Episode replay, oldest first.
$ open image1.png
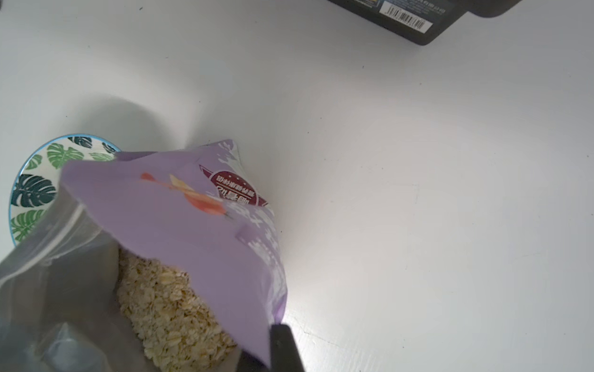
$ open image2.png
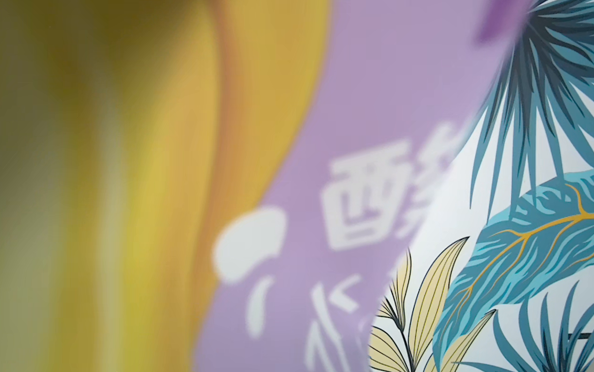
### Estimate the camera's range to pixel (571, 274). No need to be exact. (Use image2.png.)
Pixel (571, 274) sits about 26 inches away.

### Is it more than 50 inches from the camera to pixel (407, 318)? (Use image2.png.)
no

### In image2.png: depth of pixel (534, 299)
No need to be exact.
Roughly 26 inches.

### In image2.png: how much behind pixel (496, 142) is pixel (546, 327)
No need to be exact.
It's 5 inches deeper.

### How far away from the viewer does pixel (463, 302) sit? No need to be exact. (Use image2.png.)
Close to 26 inches.

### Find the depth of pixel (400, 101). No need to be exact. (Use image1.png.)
About 12 inches.

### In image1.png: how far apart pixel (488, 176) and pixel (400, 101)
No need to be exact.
Close to 4 inches.

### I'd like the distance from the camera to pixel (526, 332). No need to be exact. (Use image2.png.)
Estimated at 27 inches.

